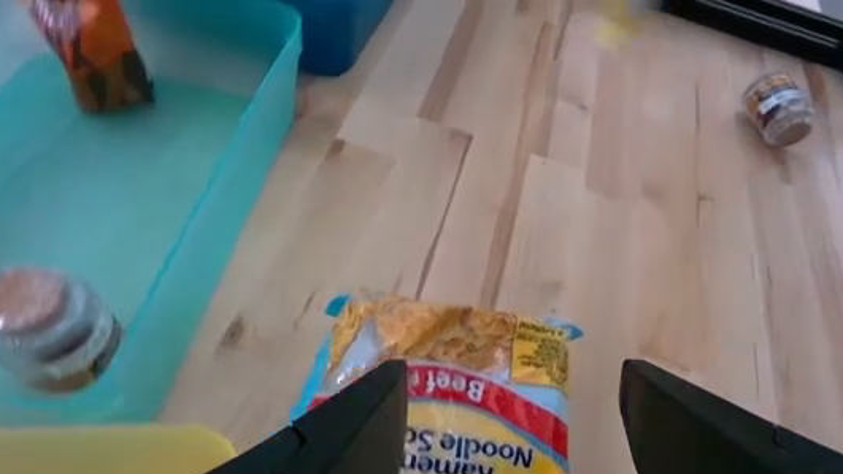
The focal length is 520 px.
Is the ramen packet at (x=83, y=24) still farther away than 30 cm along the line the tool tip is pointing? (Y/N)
N
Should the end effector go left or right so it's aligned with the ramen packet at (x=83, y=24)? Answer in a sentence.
The ramen packet at (x=83, y=24) is positioned to the gripper's left.
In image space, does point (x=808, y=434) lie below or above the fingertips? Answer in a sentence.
Point (x=808, y=434) appears below the fingertips in the photo.
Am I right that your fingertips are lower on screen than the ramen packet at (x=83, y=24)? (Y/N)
Y.
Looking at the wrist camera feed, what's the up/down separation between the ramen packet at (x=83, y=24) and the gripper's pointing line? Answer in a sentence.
The gripper's vertical error to the ramen packet at (x=83, y=24), expressed in its own frame, is 9.6 cm up.
